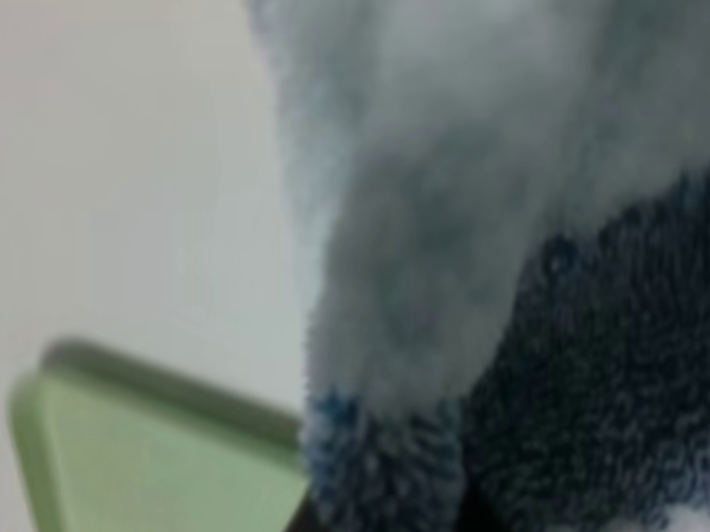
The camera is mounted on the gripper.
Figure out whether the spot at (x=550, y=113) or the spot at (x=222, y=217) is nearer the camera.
The spot at (x=550, y=113)
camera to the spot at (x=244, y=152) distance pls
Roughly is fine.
23 cm
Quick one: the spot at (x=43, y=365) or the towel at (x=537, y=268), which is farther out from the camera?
The spot at (x=43, y=365)
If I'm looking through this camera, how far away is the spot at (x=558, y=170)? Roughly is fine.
15 cm
